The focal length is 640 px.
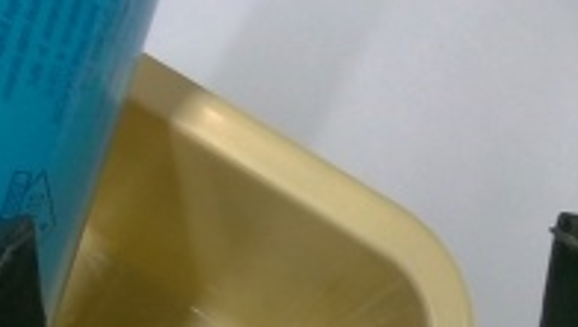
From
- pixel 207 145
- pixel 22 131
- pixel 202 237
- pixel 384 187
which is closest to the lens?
pixel 22 131

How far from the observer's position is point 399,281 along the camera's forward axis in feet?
0.524

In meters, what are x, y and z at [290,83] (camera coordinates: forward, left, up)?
(0.348, 0.000, 0.042)

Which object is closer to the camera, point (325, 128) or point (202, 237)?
point (202, 237)

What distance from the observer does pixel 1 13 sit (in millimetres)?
93

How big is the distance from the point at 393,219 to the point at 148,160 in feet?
0.245

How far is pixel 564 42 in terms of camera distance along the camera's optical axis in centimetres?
39.0

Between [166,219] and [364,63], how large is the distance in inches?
7.08

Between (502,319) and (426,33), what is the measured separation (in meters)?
0.162

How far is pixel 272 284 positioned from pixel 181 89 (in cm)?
8.2

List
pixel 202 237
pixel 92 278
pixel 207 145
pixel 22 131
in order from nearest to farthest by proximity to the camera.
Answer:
pixel 22 131 < pixel 207 145 < pixel 202 237 < pixel 92 278

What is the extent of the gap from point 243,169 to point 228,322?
0.450 ft

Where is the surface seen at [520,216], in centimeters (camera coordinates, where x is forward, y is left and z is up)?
(34.2, -11.9, -2.8)

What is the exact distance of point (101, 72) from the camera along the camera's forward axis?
0.350 feet

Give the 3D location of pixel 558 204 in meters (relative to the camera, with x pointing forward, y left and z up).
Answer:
(0.349, -0.140, -0.022)

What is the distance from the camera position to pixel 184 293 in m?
0.281

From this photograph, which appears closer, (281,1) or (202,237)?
(202,237)

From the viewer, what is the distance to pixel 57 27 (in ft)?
0.319

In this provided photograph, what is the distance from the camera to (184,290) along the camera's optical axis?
0.278 metres

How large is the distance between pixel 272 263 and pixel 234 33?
7.33 inches

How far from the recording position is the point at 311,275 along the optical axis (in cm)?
19.2

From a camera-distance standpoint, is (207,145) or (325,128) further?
(325,128)

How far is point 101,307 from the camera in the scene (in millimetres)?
277
